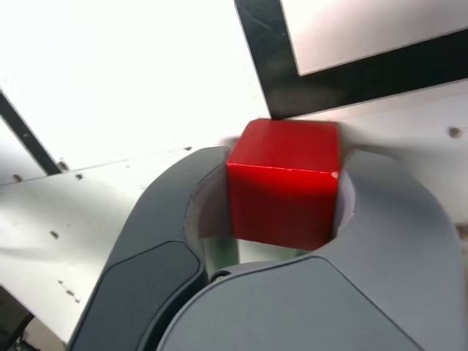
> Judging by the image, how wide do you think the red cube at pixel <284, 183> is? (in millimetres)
42 mm
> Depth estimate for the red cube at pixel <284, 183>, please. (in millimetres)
107 mm
